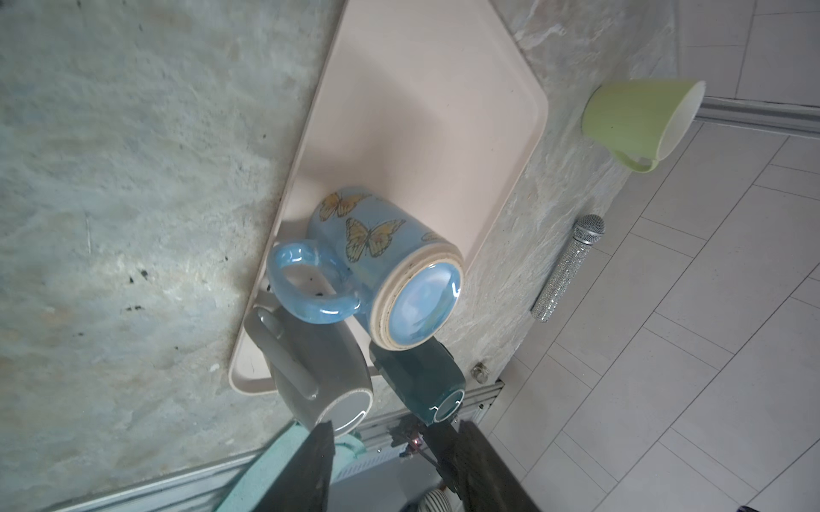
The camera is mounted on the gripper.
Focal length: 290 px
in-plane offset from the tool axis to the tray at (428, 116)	Right: 0.028 meters, up: 0.087 meters
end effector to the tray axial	0.231 meters
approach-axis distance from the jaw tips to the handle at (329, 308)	0.092 meters
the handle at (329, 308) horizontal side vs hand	Left
